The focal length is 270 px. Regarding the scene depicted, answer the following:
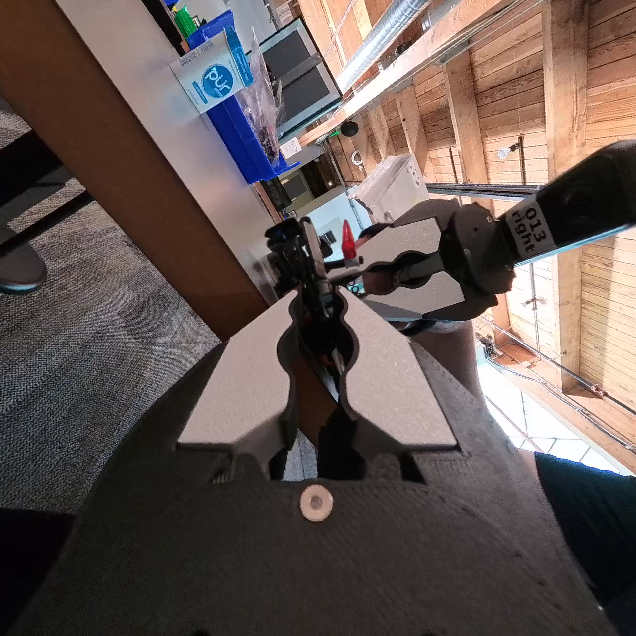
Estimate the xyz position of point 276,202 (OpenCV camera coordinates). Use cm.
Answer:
(-57.4, -160.6, 371.2)

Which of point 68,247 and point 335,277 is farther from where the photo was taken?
point 68,247

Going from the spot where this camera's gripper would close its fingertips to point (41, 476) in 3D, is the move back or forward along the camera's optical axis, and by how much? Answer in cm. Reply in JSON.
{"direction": "forward", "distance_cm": 47.1}

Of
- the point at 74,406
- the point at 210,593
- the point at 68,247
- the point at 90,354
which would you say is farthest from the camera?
the point at 68,247

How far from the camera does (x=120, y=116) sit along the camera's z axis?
92mm

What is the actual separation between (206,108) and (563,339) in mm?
4709

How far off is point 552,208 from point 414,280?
0.094 m

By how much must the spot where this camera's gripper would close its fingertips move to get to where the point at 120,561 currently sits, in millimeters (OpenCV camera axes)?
(-32, 54, -109)

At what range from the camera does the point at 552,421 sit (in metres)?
4.579

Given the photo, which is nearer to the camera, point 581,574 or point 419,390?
point 419,390

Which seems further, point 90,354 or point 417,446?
point 90,354

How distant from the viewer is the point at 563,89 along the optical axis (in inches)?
85.22

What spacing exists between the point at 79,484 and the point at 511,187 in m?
3.794

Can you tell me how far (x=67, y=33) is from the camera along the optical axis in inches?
3.19

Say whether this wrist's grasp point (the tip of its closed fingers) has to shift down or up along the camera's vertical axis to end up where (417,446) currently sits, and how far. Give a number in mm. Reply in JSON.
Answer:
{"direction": "down", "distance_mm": 46}

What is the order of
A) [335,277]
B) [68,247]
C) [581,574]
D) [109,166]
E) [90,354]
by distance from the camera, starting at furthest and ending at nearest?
[68,247]
[90,354]
[581,574]
[335,277]
[109,166]

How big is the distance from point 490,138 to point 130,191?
4411mm

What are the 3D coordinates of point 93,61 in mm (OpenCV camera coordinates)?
(-71, -82, 85)

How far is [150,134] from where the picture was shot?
0.316 ft

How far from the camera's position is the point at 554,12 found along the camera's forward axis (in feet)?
6.321

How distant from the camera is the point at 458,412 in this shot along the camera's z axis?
2.75 inches

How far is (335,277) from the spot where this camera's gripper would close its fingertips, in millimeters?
19

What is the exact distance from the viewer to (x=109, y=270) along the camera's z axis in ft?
3.858

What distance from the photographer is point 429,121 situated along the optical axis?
4116 mm

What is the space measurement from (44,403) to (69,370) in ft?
0.402

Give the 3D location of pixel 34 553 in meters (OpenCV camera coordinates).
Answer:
(-0.321, 0.267, 0.303)

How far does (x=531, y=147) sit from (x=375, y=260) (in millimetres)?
3944
